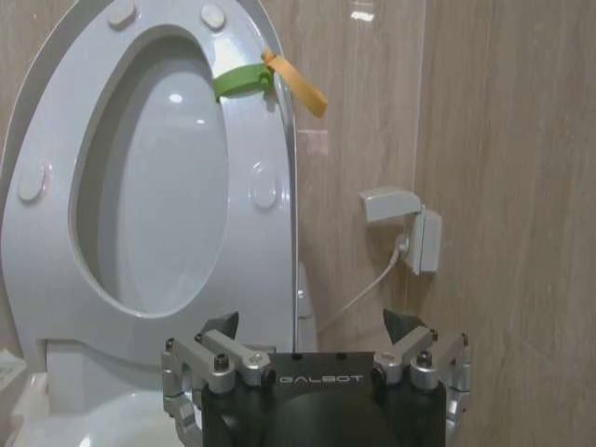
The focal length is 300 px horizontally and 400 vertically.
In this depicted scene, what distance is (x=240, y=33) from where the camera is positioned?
1.394 ft

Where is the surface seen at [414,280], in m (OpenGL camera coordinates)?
(0.264, -0.089, -0.696)

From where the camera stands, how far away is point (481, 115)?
0.49 m

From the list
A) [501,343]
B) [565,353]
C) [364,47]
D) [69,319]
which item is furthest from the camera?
[364,47]

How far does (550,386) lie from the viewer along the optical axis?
0.36m

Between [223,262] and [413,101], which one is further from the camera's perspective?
[413,101]

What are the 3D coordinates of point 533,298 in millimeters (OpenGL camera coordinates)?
(299, -67, -385)

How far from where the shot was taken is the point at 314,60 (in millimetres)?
685

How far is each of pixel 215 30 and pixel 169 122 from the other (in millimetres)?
123

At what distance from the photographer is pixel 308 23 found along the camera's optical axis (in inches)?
26.87

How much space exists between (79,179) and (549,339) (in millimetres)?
604

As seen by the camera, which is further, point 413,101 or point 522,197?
point 413,101

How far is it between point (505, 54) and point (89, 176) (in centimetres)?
60.9

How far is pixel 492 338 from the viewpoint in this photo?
454mm

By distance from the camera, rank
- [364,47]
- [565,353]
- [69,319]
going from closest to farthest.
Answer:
1. [565,353]
2. [69,319]
3. [364,47]

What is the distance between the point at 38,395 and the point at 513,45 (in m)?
0.79

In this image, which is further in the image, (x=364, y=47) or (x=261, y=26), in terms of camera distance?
(x=364, y=47)

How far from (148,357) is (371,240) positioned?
0.49 meters

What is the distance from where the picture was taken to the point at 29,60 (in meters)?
0.63

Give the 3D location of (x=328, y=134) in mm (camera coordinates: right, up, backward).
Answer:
(65, 161, -693)

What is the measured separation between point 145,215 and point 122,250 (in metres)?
0.05

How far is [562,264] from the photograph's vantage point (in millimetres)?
348

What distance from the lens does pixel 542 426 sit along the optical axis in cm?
36.6
